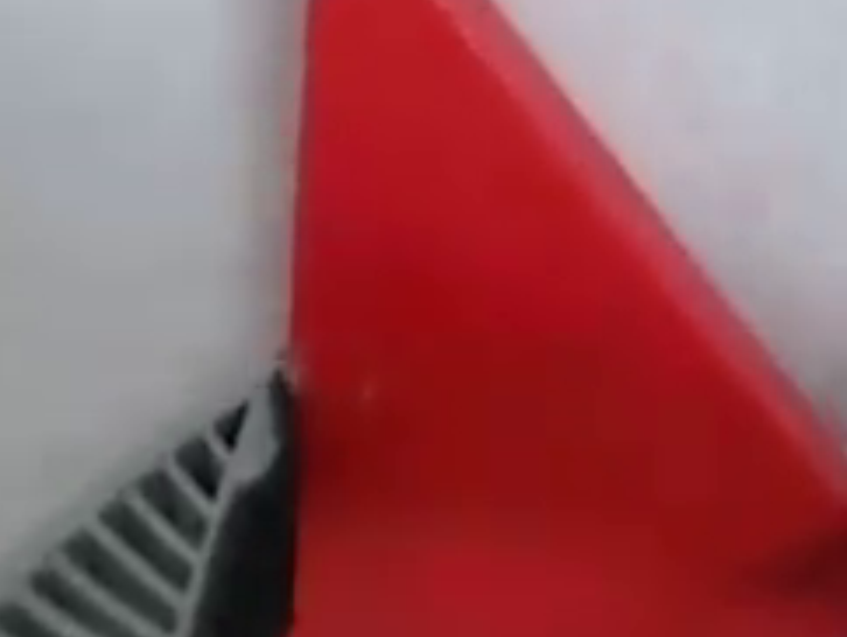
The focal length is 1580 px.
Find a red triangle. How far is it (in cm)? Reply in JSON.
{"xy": [586, 523], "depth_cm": 12.2}
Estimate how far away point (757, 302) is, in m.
0.127
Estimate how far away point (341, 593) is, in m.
0.128
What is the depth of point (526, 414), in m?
0.119
